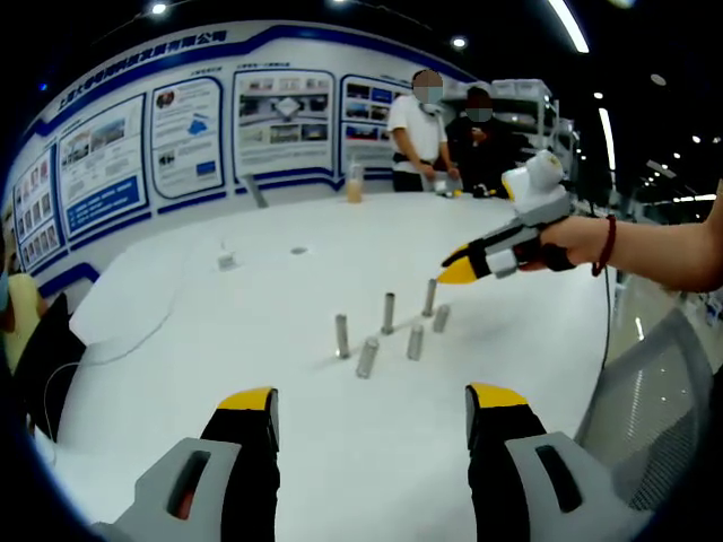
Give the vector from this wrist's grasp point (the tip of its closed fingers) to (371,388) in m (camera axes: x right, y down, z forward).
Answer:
(0.000, 0.060, 0.117)

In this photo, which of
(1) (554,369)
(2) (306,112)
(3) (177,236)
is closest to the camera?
(1) (554,369)

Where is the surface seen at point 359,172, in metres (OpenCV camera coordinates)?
(-0.033, -0.452, 0.968)

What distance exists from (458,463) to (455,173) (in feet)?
5.743

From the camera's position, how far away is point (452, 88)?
2.092m

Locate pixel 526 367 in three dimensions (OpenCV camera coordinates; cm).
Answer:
(20.4, 11.7, 24.1)

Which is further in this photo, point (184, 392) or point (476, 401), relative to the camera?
point (184, 392)

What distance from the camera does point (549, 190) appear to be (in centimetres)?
18.5

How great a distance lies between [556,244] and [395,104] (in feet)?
5.479

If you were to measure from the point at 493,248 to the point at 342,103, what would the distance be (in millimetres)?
2388

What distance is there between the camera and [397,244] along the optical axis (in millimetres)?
592

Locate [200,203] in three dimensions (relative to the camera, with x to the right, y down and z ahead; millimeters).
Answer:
(-1476, -644, 1673)

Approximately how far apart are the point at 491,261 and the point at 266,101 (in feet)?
7.369

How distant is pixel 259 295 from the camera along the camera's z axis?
1.252ft

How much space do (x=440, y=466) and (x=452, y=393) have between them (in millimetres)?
87

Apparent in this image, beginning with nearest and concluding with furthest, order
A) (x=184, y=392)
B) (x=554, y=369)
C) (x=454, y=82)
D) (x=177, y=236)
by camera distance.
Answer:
1. (x=184, y=392)
2. (x=554, y=369)
3. (x=177, y=236)
4. (x=454, y=82)

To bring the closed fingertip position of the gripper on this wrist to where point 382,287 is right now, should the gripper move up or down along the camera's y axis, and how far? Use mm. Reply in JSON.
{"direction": "up", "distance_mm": 40}

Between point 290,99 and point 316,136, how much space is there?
0.455m

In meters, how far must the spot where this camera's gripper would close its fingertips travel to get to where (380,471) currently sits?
0.110

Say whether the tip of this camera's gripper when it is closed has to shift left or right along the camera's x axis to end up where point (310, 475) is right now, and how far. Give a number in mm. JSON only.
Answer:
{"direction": "left", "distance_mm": 51}

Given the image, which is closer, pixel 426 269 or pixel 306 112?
pixel 426 269

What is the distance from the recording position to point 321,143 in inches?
79.32

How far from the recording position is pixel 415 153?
1441 millimetres

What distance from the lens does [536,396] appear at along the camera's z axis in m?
0.200

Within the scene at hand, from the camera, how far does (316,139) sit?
1.968 meters

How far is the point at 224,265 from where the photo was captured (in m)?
0.437

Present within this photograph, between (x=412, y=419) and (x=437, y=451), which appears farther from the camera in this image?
(x=412, y=419)
